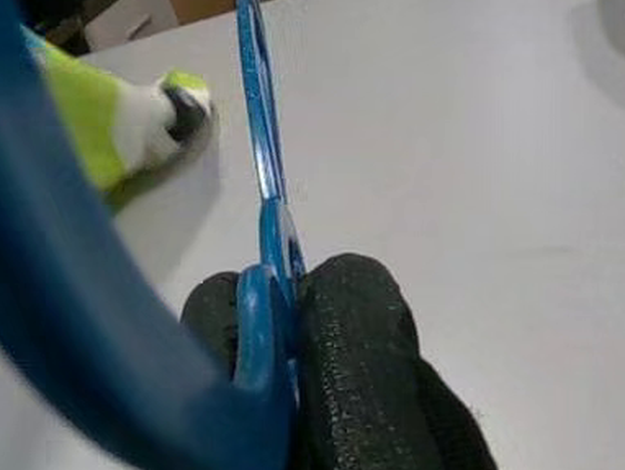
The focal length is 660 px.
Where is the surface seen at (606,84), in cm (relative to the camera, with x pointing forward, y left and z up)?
(36.3, -15.3, 7.9)

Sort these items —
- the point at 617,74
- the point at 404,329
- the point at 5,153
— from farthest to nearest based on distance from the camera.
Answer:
the point at 617,74 > the point at 404,329 > the point at 5,153

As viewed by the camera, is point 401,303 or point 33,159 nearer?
point 33,159

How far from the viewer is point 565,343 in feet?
0.737

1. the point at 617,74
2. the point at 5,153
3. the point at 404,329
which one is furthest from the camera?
the point at 617,74

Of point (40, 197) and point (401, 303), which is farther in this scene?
point (401, 303)

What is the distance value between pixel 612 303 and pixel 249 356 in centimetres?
19.9

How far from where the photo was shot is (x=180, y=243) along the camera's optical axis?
1.009 ft

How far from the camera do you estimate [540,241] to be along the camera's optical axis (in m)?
0.270

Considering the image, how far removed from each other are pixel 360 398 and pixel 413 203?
255mm

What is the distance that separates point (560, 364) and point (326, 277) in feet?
0.531

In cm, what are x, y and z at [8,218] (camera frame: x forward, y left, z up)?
(4.4, 2.1, 0.1)

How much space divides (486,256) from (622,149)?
0.094m

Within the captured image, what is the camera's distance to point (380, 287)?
0.263 feet

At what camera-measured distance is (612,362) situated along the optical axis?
0.703ft

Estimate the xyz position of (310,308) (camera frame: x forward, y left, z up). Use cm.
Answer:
(7.7, 0.0, -0.9)

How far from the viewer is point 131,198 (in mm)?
352

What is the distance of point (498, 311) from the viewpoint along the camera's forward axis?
24.4cm

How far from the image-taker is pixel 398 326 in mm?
74

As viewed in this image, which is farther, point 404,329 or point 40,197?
point 404,329

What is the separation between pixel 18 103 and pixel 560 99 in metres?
0.353

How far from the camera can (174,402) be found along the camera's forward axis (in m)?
0.055
